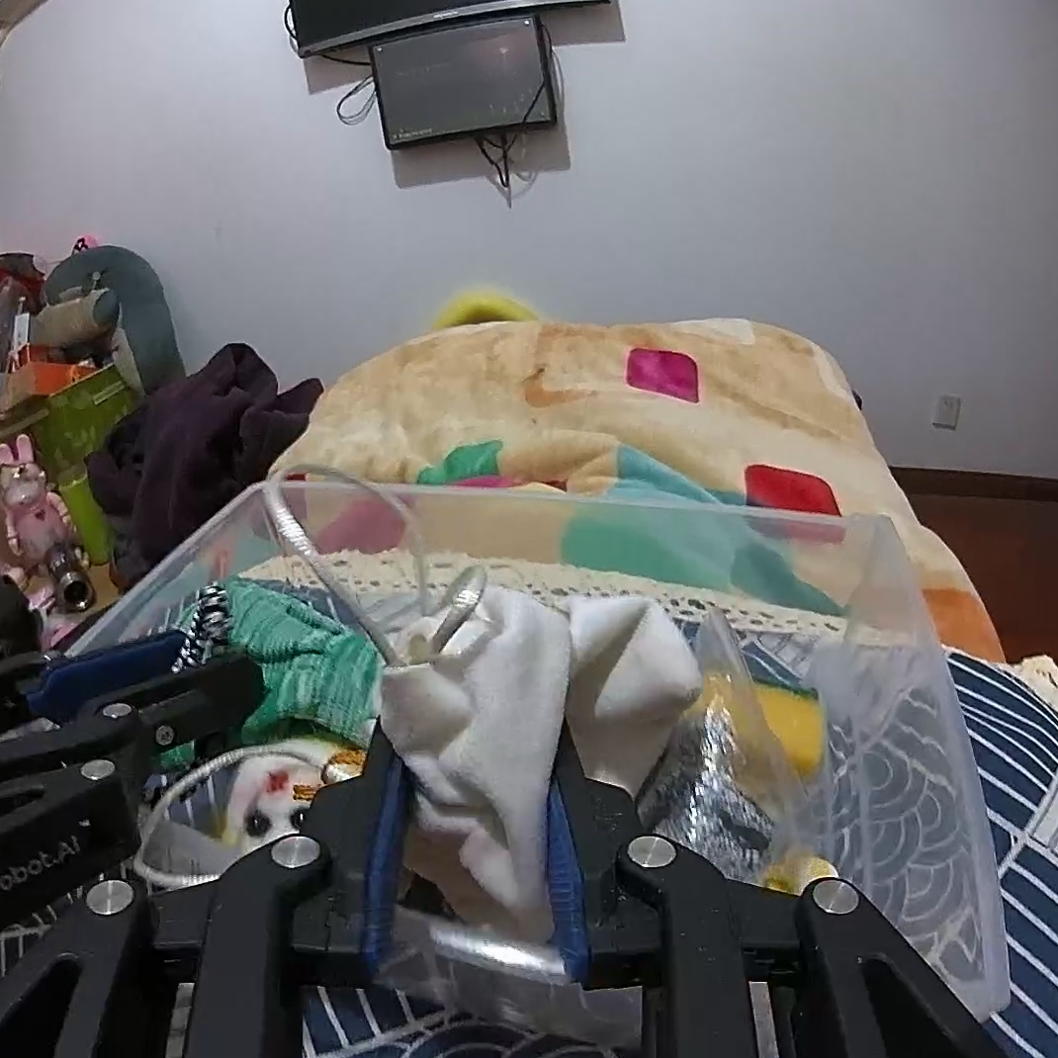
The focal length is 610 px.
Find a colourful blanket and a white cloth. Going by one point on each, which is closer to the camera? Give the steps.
Colourful blanket: at (633, 413), depth ~ 56.1 cm
White cloth: at (474, 721), depth ~ 10.0 cm
Comparison: 10.0 < 56.1
Closer to the camera: white cloth
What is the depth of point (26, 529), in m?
0.90
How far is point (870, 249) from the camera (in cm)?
107.3
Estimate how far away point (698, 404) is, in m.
0.60
